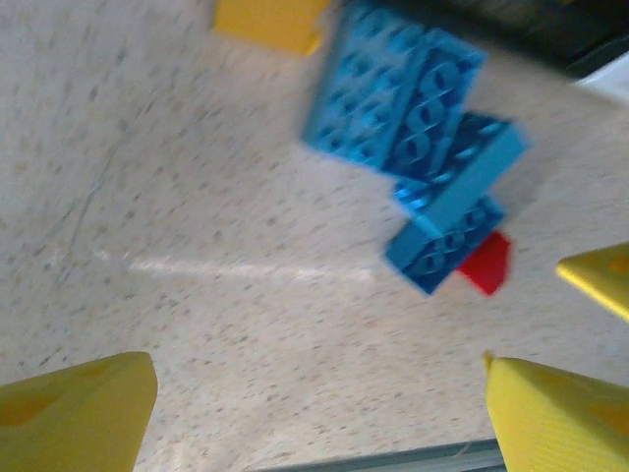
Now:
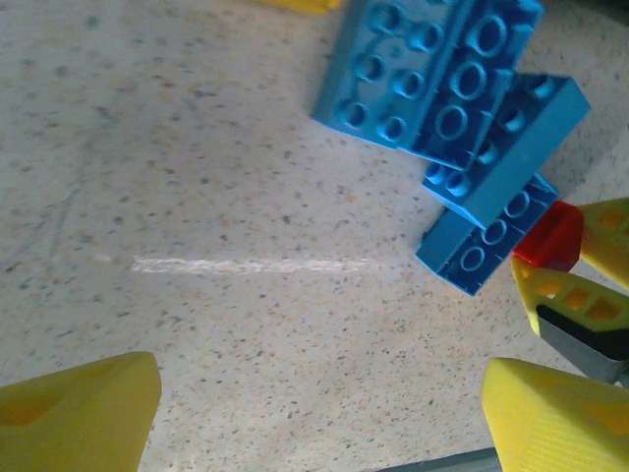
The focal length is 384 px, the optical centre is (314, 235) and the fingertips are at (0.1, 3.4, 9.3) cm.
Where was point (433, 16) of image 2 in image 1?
[397, 62]
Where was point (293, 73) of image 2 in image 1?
[280, 102]
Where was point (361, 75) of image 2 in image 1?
[337, 106]
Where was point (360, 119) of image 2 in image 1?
[339, 141]
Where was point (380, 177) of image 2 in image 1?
[353, 189]
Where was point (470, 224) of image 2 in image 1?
[431, 231]
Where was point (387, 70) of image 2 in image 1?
[361, 103]
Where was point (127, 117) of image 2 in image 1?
[143, 130]
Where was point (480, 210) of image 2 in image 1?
[439, 220]
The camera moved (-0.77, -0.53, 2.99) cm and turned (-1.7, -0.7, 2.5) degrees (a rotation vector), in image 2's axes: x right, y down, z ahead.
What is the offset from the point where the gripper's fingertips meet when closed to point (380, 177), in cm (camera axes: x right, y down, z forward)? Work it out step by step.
Same point in image 1: (353, 189)
Lens distortion: small
Corrected for the turn = (353, 189) rotated by (1.7, 0.7, -2.5) degrees = (356, 176)
Shift in x = 356 - 380 = -24 px
Pixels from centre = 356 - 314 = 42 px
Depth = (focal length · move right - pixels from centre · move ahead) / shift = (384 · (-0.77) - 42 · 2.99) / (-24) = (-295.68 - 125.58) / (-24) = -421.26 / (-24) = 17.6 cm
Right of the camera = (x - centre x) · depth / focal length = (380 - 314) · 17.6 / 384 = 3.0 cm
Down from the camera = (y - centre y) · depth / focal length = (177 - 235) · 17.6 / 384 = -2.7 cm
Offset = (right, down, depth) - fingertips = (3.0, -2.7, 17.6) - (0.1, 3.4, 9.3) = (2.9, -6.1, 8.3) cm
If I closed now, would that point be between the fingertips? no
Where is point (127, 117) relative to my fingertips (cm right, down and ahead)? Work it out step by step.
Same point in image 1: (143, 130)
Lens distortion: small
Corrected for the turn = (143, 130) rotated by (1.7, 0.7, -2.5) degrees = (143, 126)
Shift in x = 143 - 127 = 16 px
Pixels from centre = 143 - 314 = -171 px
Depth = (focal length · move right - pixels from centre · move ahead) / shift = (384 · (-0.77) - (-171) · 2.99) / 16 = (-295.68 - (-511.29)) / 16 = 215.61 / 16 = 13.5 cm
Right of the camera = (x - centre x) · depth / focal length = (127 - 314) · 13.5 / 384 = -6.6 cm
Down from the camera = (y - centre y) · depth / focal length = (117 - 235) · 13.5 / 384 = -4.1 cm
Offset = (right, down, depth) - fingertips = (-6.6, -4.1, 13.5) - (0.1, 3.4, 9.3) = (-6.7, -7.5, 4.2) cm
If I closed now, would that point be between the fingertips? no
